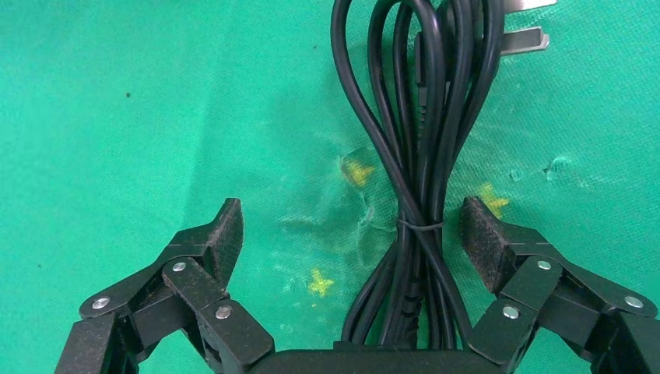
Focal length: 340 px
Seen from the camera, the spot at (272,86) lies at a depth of 16.4 cm.
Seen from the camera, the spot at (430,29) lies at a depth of 11.2 cm.
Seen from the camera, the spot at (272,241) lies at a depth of 17.6 cm.
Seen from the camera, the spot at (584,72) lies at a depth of 13.0 cm.
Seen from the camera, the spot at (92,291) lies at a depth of 21.8 cm.
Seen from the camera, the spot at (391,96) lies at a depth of 14.8 cm.
